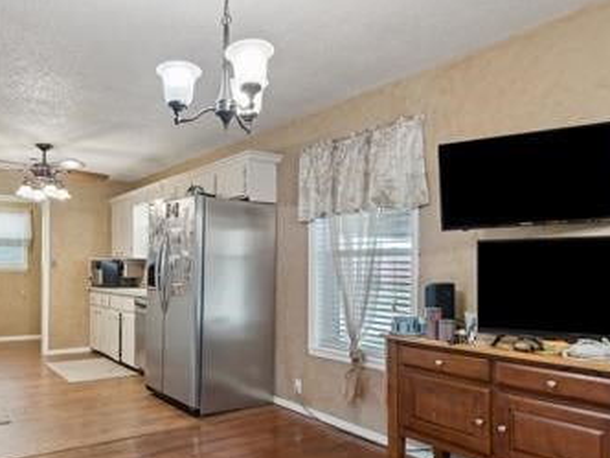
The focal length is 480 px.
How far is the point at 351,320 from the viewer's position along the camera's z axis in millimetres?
3829

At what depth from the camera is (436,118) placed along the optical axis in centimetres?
348

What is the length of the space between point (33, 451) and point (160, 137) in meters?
3.22

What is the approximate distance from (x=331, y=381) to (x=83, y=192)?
495 centimetres

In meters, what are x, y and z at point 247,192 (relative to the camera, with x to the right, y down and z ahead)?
(-0.57, -0.33, 4.46)

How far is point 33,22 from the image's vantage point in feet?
8.31

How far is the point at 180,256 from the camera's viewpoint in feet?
13.9

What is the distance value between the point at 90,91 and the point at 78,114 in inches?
25.5

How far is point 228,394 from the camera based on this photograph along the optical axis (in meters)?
4.21

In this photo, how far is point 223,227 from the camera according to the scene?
4238mm

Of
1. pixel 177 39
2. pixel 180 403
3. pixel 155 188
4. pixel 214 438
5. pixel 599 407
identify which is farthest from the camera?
pixel 155 188

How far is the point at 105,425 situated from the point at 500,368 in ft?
9.39

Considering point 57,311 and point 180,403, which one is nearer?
point 180,403

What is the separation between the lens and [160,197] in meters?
5.79

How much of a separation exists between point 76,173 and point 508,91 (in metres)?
5.82

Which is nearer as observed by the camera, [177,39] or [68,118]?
[177,39]

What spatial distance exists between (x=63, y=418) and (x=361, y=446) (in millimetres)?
2395

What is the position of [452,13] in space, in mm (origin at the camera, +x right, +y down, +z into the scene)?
(737, -1130, 2838)

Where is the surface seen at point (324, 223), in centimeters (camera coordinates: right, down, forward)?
(12, -4, 423)

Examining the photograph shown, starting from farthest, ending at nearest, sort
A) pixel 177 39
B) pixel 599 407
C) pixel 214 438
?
pixel 214 438
pixel 177 39
pixel 599 407

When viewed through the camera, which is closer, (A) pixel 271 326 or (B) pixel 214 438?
(B) pixel 214 438

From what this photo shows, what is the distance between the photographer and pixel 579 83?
291 centimetres

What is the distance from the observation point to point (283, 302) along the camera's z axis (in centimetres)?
453
